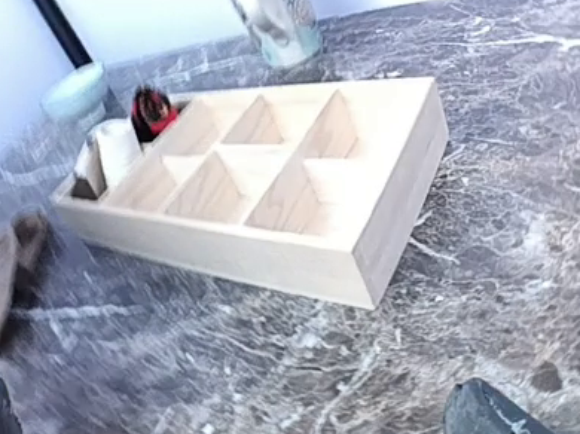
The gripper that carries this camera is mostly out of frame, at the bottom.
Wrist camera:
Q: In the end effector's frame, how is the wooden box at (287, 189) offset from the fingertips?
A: 3.5 centimetres to the right, 7.6 centimetres down and 23.1 centimetres forward
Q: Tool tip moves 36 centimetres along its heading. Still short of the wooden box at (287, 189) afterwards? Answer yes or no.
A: No
